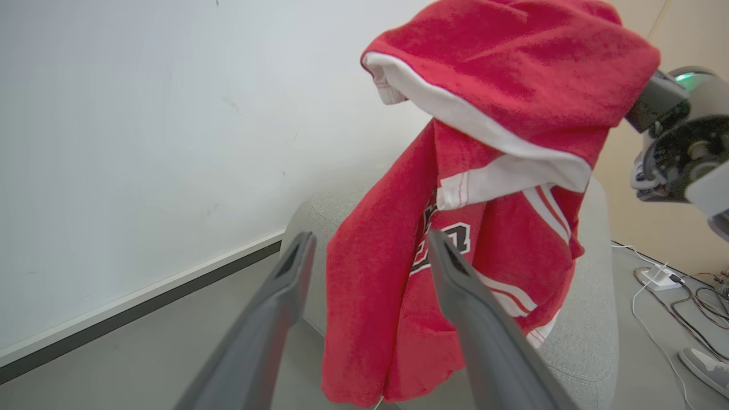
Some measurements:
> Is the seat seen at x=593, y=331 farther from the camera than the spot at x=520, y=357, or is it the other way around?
It's the seat seen at x=593, y=331.
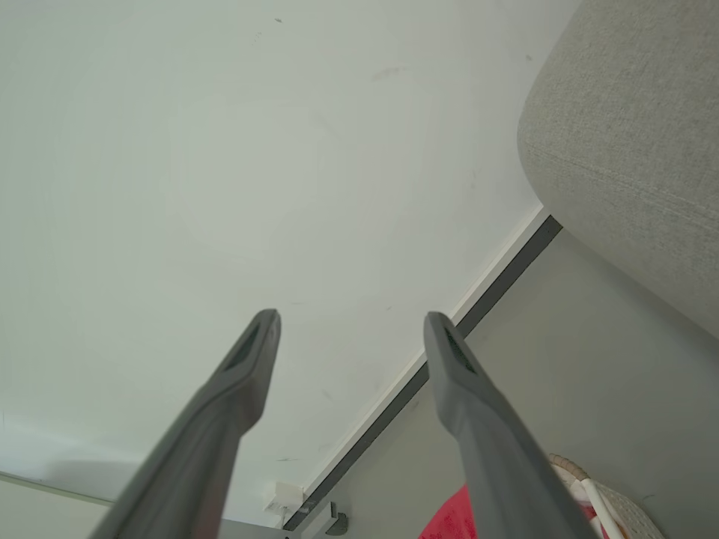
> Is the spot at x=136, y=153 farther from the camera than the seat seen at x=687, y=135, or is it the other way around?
It's the spot at x=136, y=153.
